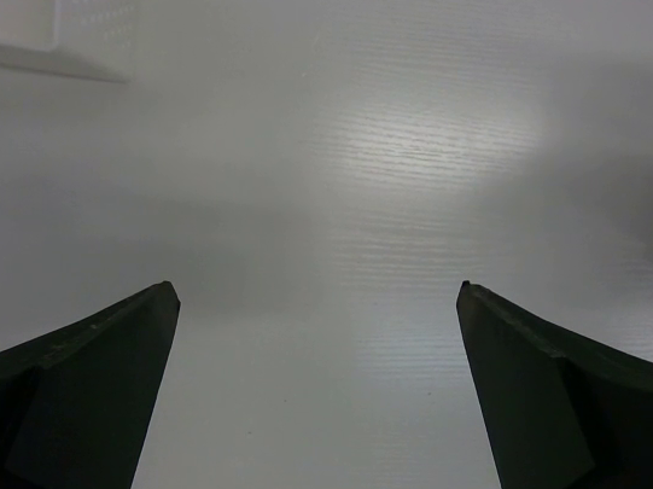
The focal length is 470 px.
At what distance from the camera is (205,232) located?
11.43 inches

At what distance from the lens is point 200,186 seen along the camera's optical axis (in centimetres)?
28.4

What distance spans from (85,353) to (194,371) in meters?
0.221

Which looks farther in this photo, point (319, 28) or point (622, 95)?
point (622, 95)

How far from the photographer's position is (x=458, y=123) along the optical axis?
295mm

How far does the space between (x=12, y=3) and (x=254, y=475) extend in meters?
0.301

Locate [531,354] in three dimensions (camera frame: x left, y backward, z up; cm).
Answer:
(-4.2, -9.5, -2.2)

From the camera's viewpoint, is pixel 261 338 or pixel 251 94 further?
pixel 261 338

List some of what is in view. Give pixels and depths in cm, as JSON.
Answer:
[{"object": "white perforated panel", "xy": [97, 5], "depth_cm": 21.1}]

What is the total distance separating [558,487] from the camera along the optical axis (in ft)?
0.278

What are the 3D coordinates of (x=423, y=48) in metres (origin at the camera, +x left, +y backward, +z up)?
(-0.059, -0.283, 0.119)

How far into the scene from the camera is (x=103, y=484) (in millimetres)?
106

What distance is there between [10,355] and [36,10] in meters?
0.148

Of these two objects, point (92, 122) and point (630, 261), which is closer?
point (92, 122)

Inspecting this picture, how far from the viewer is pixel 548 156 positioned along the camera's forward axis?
30.7cm

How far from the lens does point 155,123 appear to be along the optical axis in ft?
0.898

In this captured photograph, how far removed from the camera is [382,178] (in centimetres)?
29.6

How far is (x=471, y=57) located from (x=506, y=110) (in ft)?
0.133
